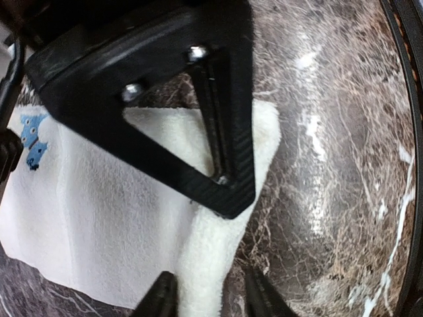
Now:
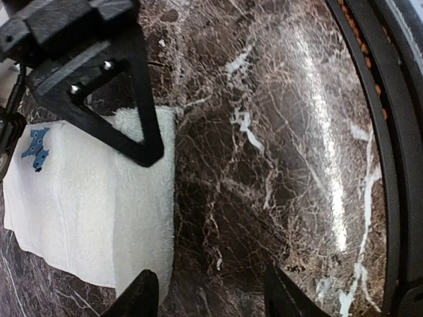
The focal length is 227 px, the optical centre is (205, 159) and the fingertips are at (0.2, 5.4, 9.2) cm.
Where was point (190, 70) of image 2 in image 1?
[254, 55]
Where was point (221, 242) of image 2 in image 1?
[272, 250]
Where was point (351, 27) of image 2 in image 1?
[406, 52]
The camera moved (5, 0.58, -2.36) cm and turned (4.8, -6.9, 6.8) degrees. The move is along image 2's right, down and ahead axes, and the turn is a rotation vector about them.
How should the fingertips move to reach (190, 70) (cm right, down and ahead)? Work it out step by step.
In image 1: (254, 55)
Lens distortion: large, but it has little effect on this depth
Corrected for the turn = (254, 55) rotated by (-4.8, 6.9, -6.8) degrees = (269, 68)
Disparity in x = 269 - 190 = 79 px
Pixels from centre = 269 - 205 = 64 px
Depth = (focal length * move right - pixels from centre * move ahead) / disparity = (227 * 5 - 64 * (-2.36)) / 79 = (1135 - (-151.04)) / 79 = 1286.04 / 79 = 16.3 cm
Right of the camera ≈ -1.2 cm
Down from the camera ≈ -6.7 cm
From the fingertips = (right, down, depth) - fingertips = (-1.2, -6.7, 16.3) - (0.2, 5.4, 9.2) = (-1.4, -12.1, 7.1) cm
Would closing now pinch that exact spot? no
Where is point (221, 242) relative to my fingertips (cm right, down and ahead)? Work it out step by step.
In image 1: (272, 250)
Lens distortion: large, but it has little effect on this depth
Corrected for the turn = (272, 250) rotated by (-4.8, 6.9, -6.8) degrees = (319, 267)
Disparity in x = 319 - 221 = 98 px
Pixels from centre = 319 - 205 = 114 px
Depth = (focal length * move right - pixels from centre * move ahead) / disparity = (227 * 5 - 114 * (-2.36)) / 98 = (1135 - (-269.04)) / 98 = 1404.04 / 98 = 14.3 cm
Right of the camera ≈ 1.1 cm
Down from the camera ≈ 5.5 cm
From the fingertips = (right, down, depth) - fingertips = (1.1, 5.5, 14.3) - (0.2, 5.4, 9.2) = (0.9, 0.1, 5.1) cm
Would closing now pinch that exact spot? no
